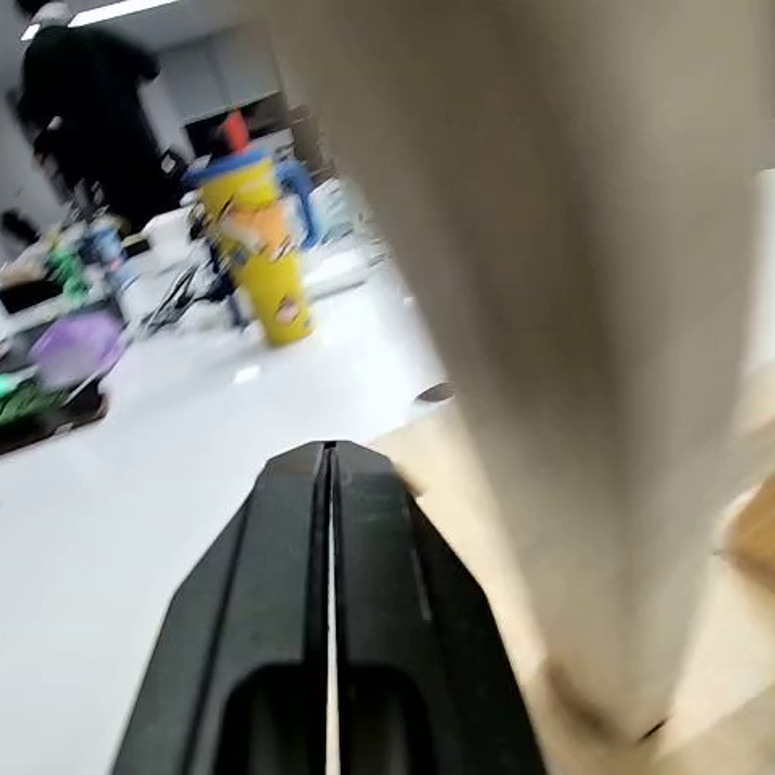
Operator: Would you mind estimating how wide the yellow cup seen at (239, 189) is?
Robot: about 7.8 cm
